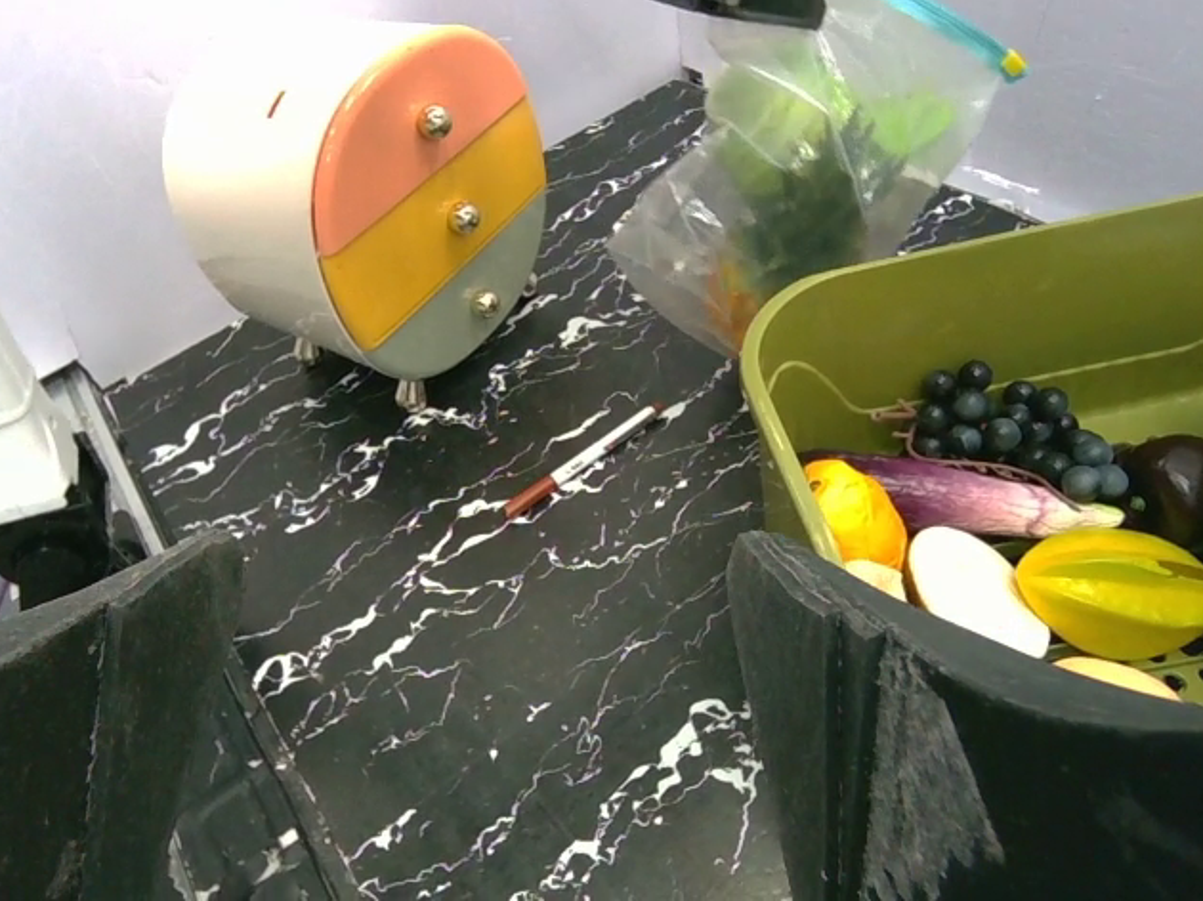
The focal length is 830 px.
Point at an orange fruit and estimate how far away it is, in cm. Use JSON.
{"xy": [858, 516], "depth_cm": 41.0}
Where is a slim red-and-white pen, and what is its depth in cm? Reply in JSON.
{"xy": [579, 460], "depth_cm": 59.0}
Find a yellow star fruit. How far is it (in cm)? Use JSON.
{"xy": [1125, 586], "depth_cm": 39.3}
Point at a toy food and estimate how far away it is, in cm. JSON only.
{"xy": [791, 176], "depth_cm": 44.9}
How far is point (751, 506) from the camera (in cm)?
54.6
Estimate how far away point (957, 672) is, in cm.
7.9
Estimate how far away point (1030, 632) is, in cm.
40.6
